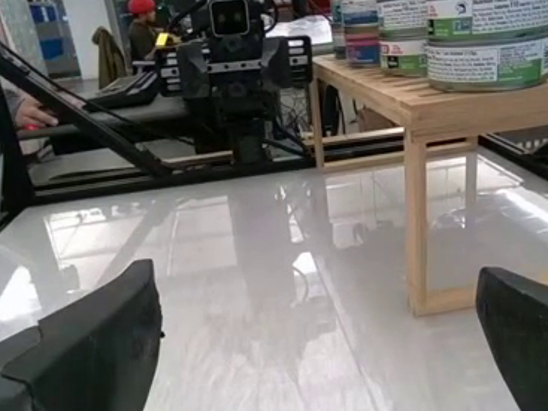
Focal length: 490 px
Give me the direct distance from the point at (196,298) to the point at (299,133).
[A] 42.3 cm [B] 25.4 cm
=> A
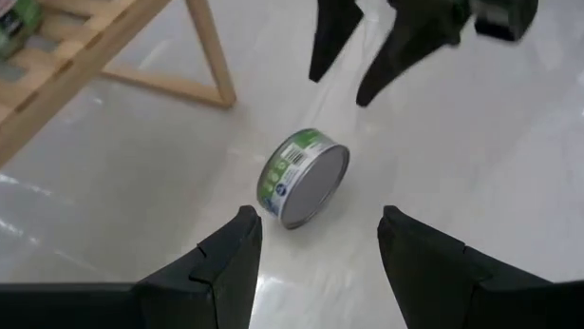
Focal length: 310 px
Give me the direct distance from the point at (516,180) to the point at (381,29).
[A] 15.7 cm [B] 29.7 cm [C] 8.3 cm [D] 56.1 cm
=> B
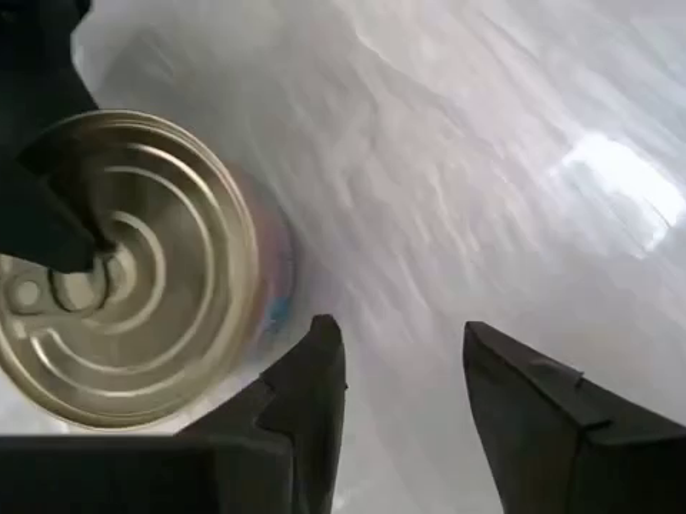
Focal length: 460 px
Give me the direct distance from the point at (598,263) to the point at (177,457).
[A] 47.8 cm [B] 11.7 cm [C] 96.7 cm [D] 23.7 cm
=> B
